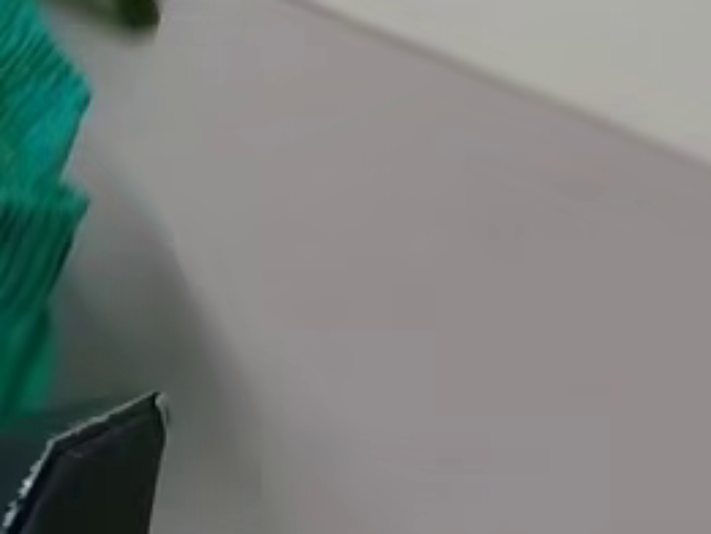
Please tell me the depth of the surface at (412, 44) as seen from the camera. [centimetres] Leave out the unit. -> 33.3
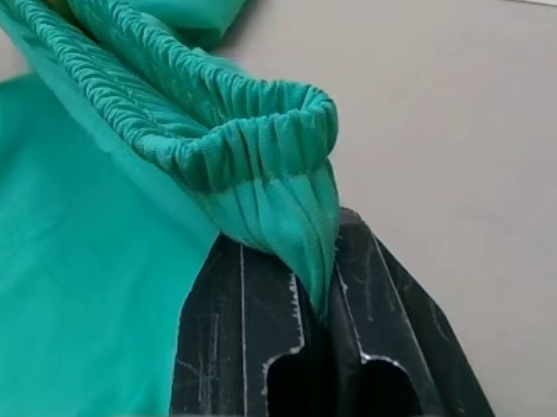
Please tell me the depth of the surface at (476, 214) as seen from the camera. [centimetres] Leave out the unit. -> 19.9
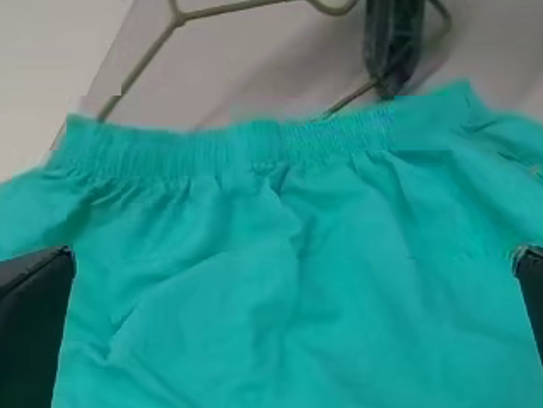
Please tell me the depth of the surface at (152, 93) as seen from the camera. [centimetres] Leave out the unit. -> 47.7
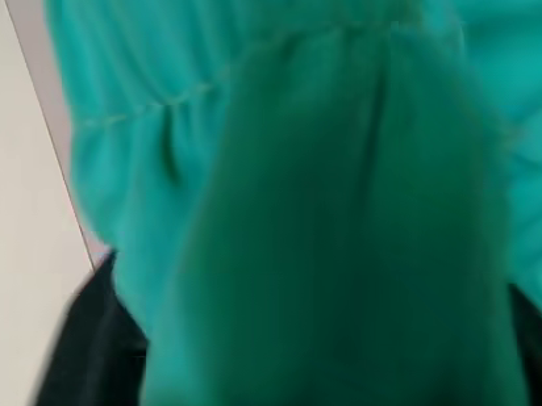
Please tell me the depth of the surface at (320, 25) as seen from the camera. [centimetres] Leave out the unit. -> 6.5
